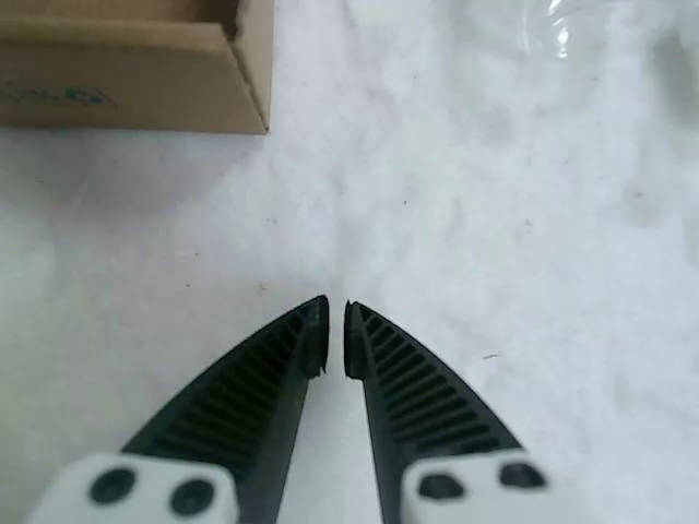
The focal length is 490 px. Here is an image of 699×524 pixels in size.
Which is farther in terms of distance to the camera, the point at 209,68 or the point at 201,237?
the point at 201,237

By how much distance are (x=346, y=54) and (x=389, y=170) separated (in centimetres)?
3.9

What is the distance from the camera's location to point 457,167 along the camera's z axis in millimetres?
156

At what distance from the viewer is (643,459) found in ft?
0.506

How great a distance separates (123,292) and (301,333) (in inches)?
2.47

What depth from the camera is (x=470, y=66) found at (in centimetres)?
15.8

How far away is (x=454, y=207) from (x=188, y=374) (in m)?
0.096

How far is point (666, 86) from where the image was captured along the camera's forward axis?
16.2cm

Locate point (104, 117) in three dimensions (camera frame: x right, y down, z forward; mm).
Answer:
(-69, -40, 135)

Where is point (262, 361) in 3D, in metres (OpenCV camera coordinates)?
(-0.022, 0.022, 0.110)

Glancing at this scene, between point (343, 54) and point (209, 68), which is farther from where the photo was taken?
point (343, 54)

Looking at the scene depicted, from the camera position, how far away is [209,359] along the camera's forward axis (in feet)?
0.482

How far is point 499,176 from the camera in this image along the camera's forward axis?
0.516ft

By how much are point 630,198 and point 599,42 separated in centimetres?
5.2

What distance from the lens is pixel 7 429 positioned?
0.466 ft

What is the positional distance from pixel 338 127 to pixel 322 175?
0.016 meters

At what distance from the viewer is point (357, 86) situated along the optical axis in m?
0.156

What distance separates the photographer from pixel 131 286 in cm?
14.7

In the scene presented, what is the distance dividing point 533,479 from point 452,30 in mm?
135

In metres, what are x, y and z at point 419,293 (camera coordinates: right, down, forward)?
(0.019, 0.010, 0.153)

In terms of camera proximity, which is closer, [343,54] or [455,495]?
[455,495]
